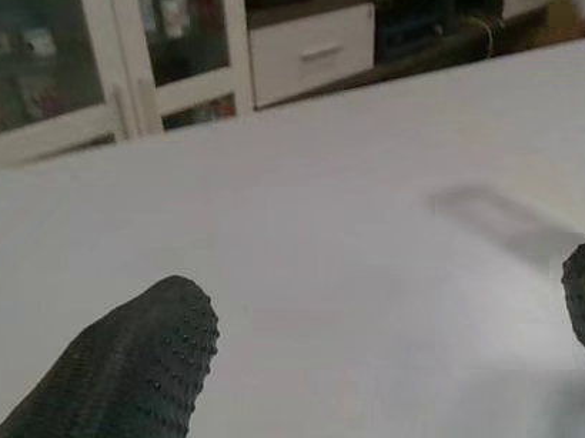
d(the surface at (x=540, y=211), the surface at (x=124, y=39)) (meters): 0.983
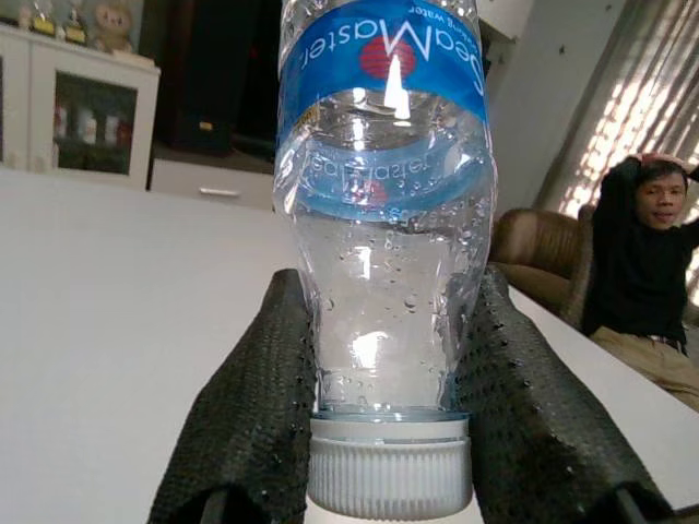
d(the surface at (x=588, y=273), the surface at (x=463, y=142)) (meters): 1.241
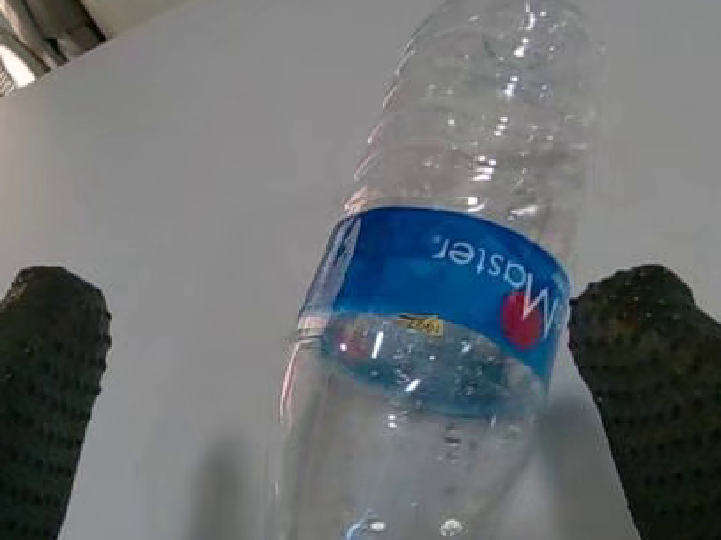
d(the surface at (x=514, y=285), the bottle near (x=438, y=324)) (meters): 0.016
